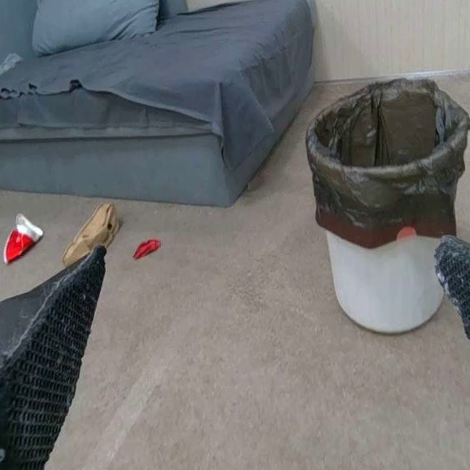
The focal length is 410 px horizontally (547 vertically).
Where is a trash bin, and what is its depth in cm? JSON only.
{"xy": [386, 147], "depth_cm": 74.8}
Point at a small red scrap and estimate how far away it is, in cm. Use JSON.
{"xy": [148, 246], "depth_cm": 100.2}
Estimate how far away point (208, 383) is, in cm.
67.7
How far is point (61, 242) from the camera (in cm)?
111.2
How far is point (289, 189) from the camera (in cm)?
106.6
